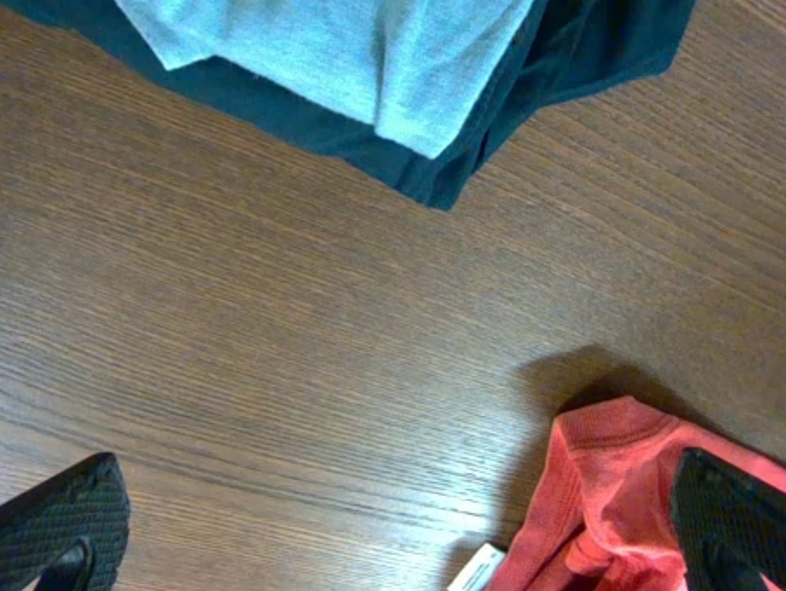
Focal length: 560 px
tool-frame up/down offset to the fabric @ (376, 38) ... Up 2.6 inches.
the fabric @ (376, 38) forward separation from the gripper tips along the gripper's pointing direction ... 3.1 inches.
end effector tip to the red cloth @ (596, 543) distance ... 7.7 inches.
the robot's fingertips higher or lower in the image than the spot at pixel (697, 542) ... Higher.
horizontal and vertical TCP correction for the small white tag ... Right 1.8 inches, down 6.9 inches.
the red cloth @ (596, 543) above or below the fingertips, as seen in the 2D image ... Below.
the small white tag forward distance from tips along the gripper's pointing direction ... 4.8 inches.
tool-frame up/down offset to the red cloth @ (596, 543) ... Down 5.6 inches.
